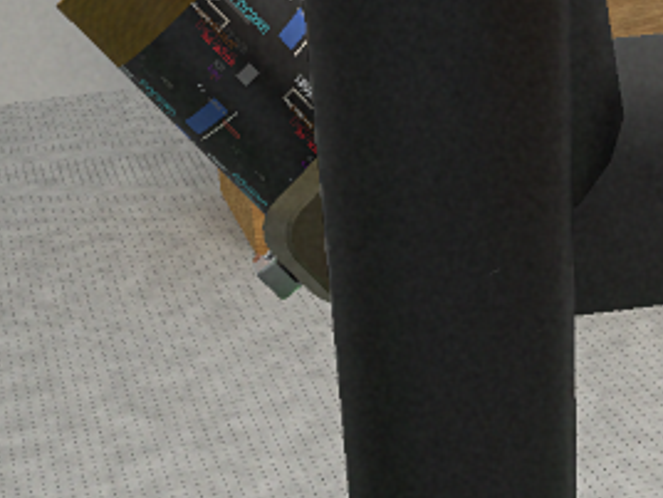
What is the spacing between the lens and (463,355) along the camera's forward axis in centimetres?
50.5

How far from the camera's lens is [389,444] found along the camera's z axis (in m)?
0.529

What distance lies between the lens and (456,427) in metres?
0.517

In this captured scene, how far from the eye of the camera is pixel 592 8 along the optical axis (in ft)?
1.716
